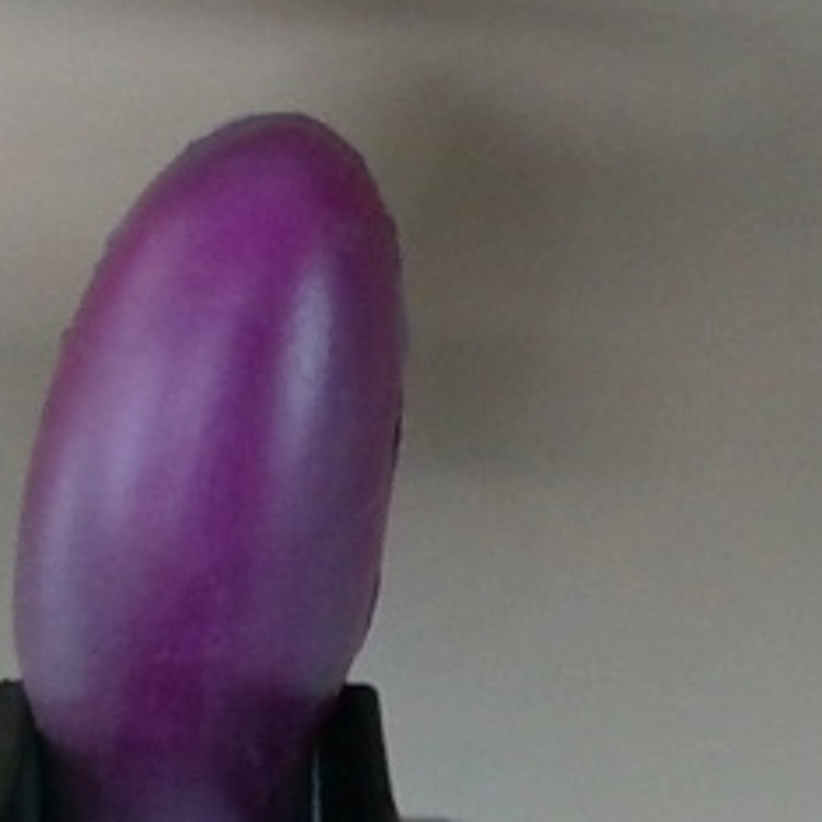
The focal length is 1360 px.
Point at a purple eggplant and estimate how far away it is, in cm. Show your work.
Location: (204, 505)
Edges: (18, 572), (368, 619)
Size in the image = sqrt((368 - 18)**2 + (619 - 572)**2) = 353 px
Actual size ~ 3.9 cm
Depth = focal length * actual size / size in the image = 1360 * 3.9 / 353 = 15.0 cm
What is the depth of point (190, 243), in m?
0.146
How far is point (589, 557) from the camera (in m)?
0.289
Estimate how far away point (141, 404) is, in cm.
14.1
